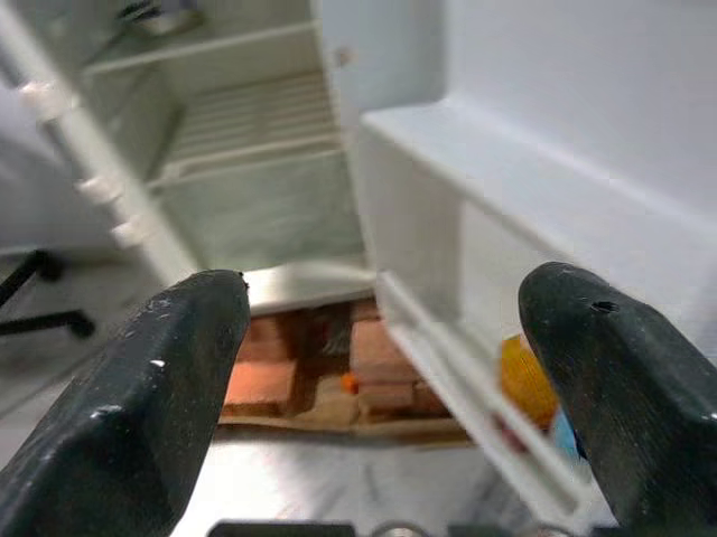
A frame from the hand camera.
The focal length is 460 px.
Q: In this picture, how far from the camera is the spot at pixel [623, 219]?
A: It's roughly 280mm from the lens.
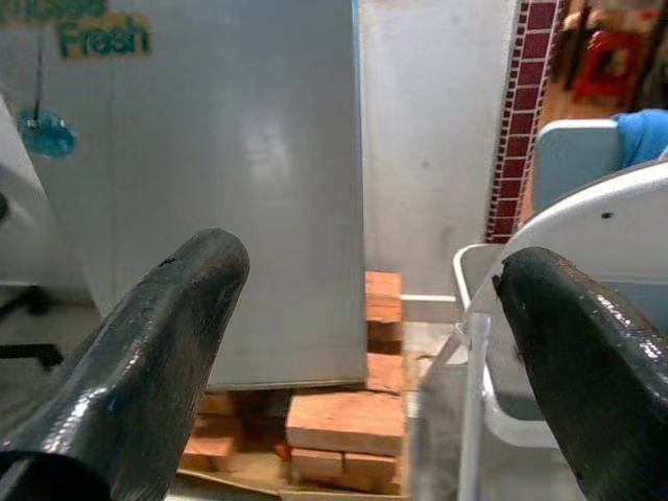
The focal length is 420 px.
Q: In this picture, how far from the camera is the spot at pixel [49, 120]?
A: It's roughly 528mm from the lens.
